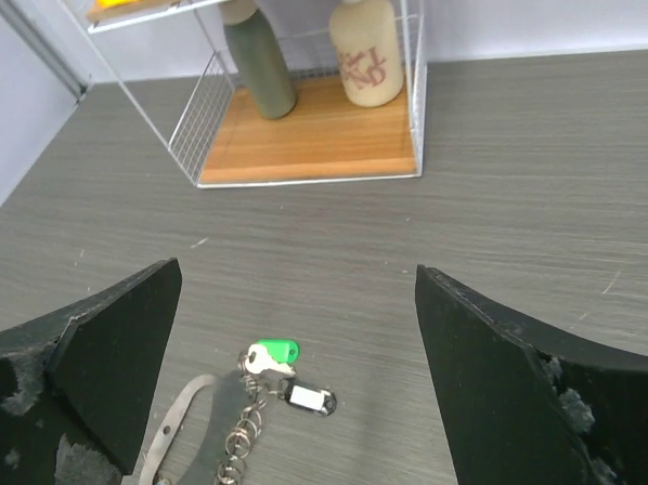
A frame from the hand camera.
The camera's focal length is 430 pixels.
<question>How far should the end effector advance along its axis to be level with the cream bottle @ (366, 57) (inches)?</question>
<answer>14.9 in</answer>
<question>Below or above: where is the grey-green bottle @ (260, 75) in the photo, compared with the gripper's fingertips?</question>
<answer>above</answer>
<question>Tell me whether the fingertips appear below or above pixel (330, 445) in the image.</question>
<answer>above</answer>
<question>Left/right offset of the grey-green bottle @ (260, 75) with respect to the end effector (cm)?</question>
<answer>left 5.3 cm</answer>
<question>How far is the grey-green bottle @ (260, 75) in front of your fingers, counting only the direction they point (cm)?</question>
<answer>40.9 cm</answer>
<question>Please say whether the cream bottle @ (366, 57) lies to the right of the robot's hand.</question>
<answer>yes</answer>
